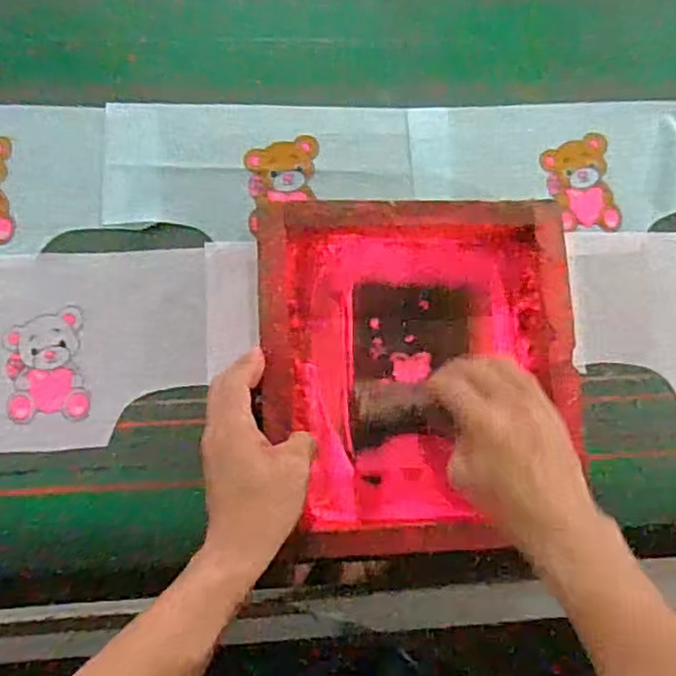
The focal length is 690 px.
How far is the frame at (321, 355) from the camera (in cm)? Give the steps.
Edges: (418, 201), (418, 552)
Actual size ≈ 27.4 cm
Apparent size = 552 - 201 = 351 px
Depth = focal length · actual size / apparent size = 690 · 27.4 / 351 = 53.9 cm
